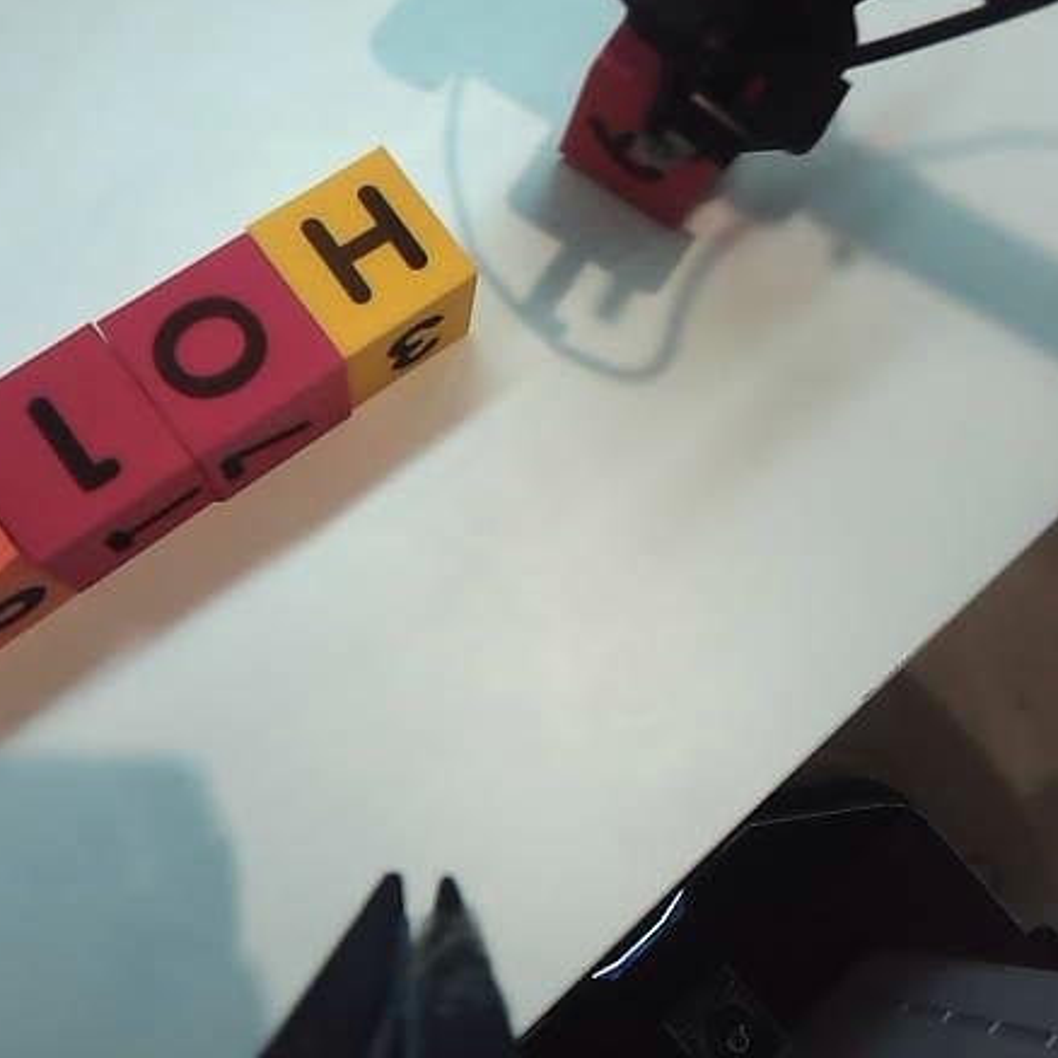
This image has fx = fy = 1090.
- If detections are sorted by top-left-origin y in descending order, which comes first, the pink block @ column 64, row 448 or the yellow block @ column 361, row 247? Format: JSON
- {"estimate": "the pink block"}
- Is pulling the pink block @ column 64, row 448 to the right in the photo a way to move it away from the yellow block @ column 361, row 247? Format: JSON
- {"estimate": "no"}
- Should the operator aim the camera further right or left to frame the yellow block @ column 361, row 247 in the middle? Format: JSON
- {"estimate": "left"}
- With pixel x increasing to the right, is the pink block @ column 64, row 448's x-coordinate minus the image centre's x positive or negative? Format: JSON
- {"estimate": "negative"}
- If y grows downward from the top of the photo, does the yellow block @ column 361, row 247 have a bigger y than the pink block @ column 64, row 448? Format: JSON
- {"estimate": "no"}
